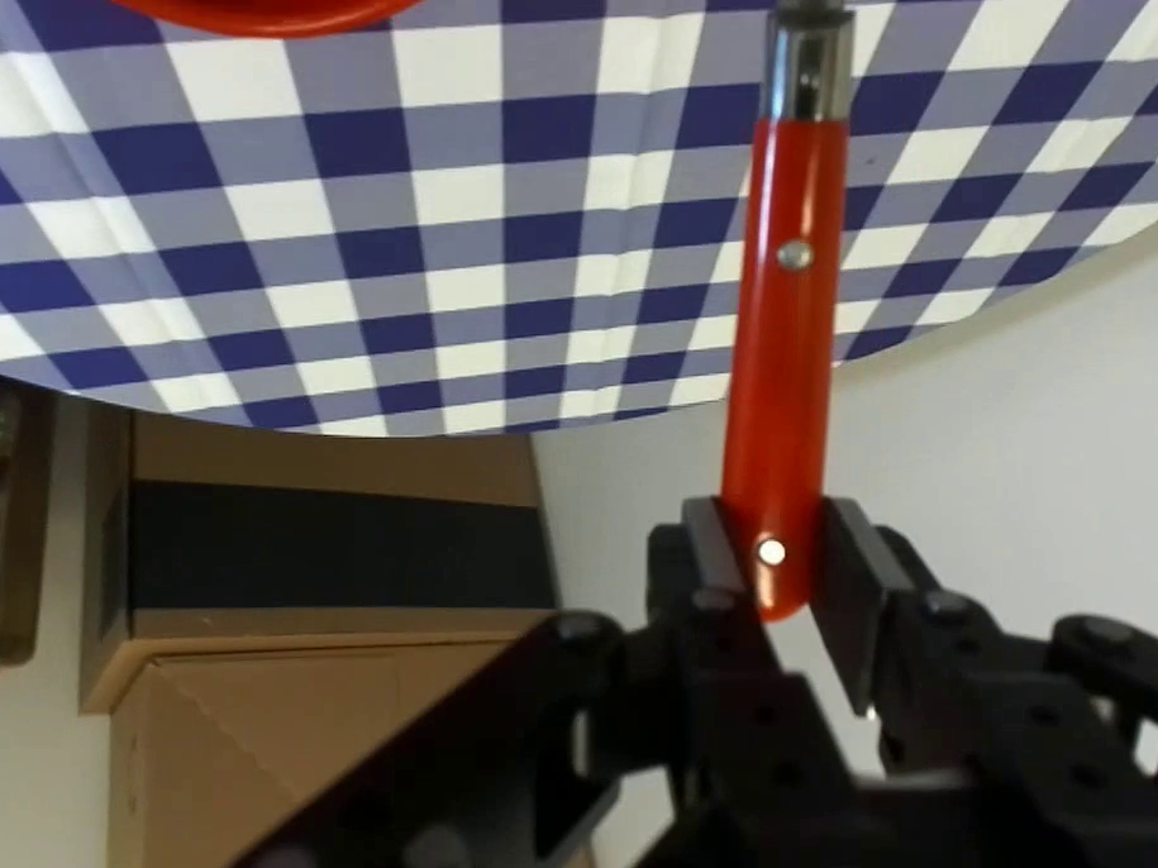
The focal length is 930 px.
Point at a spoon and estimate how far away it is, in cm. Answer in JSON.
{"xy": [780, 314], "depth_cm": 15.3}
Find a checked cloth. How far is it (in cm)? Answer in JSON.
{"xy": [294, 210], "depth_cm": 46.0}
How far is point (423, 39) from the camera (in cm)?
38.3
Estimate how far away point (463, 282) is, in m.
0.540
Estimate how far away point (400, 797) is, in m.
0.090
